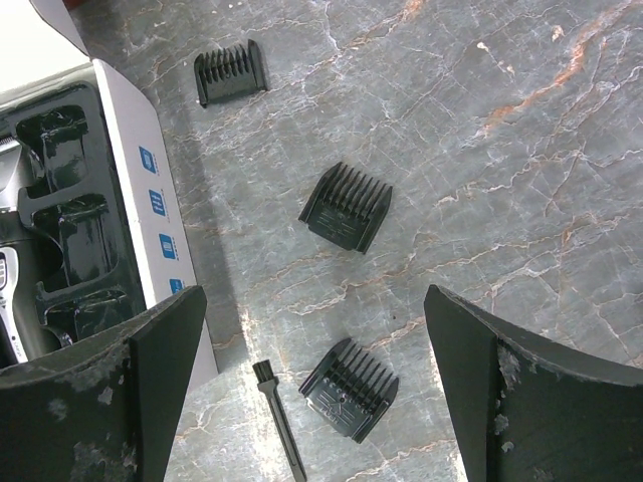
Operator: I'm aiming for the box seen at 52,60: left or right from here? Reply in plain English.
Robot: The side of the gripper that the box seen at 52,60 is on is the left.
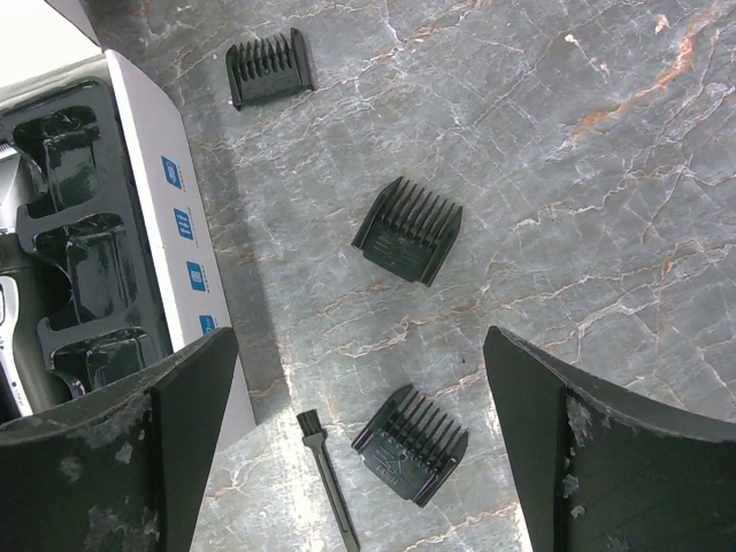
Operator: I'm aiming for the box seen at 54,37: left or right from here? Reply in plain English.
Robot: The side of the gripper that the box seen at 54,37 is on is the left.
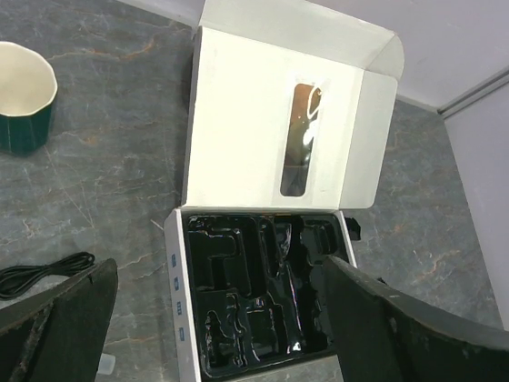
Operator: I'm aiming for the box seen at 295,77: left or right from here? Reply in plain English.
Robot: The side of the gripper that the box seen at 295,77 is on is the right.
